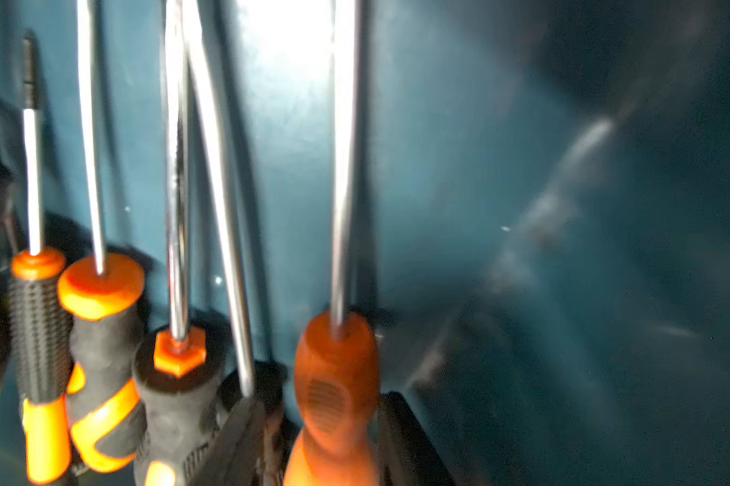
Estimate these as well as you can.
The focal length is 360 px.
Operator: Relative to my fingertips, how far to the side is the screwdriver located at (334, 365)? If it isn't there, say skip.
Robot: 0.1 cm left
